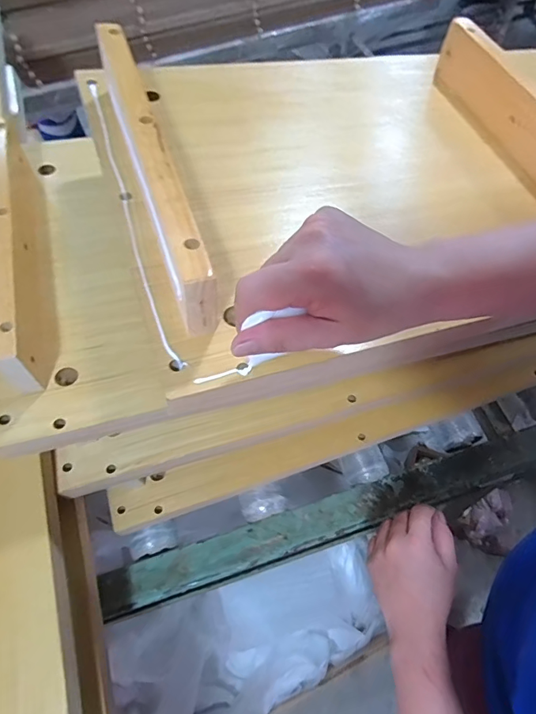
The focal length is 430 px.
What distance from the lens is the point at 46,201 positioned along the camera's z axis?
52.3 cm

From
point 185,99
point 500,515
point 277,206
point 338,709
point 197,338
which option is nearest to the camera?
point 197,338

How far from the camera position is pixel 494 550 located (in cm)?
113.0

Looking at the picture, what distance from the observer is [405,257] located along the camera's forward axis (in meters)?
0.25

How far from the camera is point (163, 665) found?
2.329 ft

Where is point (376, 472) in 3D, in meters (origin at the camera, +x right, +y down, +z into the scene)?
(0.147, 0.157, 0.562)

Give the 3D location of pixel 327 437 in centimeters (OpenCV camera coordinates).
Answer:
(7.8, 10.6, 55.3)

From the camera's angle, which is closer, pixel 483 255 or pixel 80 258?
pixel 483 255

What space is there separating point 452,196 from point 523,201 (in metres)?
0.08

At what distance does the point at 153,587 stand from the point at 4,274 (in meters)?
0.38

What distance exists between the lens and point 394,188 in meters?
0.43

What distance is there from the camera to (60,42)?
1.01m

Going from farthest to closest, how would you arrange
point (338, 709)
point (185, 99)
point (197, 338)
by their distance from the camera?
point (338, 709) → point (185, 99) → point (197, 338)

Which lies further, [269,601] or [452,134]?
[269,601]

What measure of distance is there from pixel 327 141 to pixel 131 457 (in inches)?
15.06

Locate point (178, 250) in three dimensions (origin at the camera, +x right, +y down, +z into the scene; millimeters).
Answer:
(-55, -65, 280)

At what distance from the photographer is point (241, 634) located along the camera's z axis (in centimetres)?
64.7

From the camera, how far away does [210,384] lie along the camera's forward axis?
11.53 inches

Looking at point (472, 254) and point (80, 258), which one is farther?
point (80, 258)

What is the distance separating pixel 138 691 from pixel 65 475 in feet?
1.72

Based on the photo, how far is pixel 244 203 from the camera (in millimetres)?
397

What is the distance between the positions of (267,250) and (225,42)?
40.18 inches

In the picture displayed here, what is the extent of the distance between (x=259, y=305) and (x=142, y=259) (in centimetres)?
14.8
